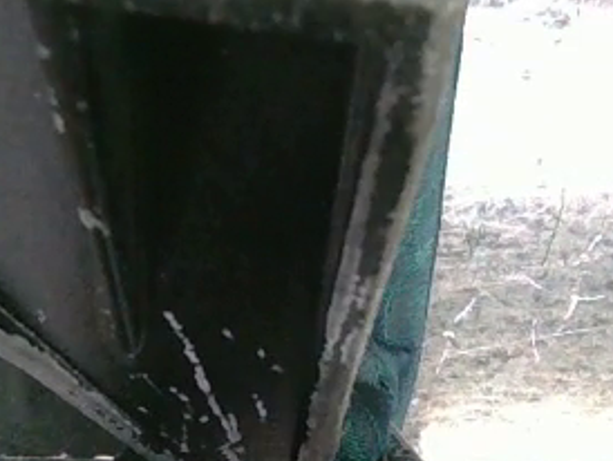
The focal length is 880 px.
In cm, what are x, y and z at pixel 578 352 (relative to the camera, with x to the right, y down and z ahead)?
(4.7, 2.1, 15.1)

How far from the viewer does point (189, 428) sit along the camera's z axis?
97mm

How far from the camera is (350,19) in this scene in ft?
0.176

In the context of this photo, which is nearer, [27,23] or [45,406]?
[27,23]

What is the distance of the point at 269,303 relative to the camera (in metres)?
0.082

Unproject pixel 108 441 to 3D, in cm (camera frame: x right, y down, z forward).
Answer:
(-3.5, 3.7, 15.0)

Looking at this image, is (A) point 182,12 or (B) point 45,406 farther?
(B) point 45,406

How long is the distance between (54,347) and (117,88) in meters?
0.037

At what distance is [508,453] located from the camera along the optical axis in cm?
15.2

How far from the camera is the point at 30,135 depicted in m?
0.069

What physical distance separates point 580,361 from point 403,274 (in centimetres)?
3.6

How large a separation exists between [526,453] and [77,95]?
0.115 m

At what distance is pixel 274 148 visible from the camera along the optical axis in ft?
0.224

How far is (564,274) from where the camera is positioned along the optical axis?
150mm

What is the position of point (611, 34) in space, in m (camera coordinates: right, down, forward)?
(0.050, -0.032, 0.147)

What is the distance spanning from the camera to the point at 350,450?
11.8 cm

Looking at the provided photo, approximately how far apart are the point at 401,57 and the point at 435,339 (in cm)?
10.1

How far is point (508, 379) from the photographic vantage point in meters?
0.151

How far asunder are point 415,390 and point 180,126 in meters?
0.095
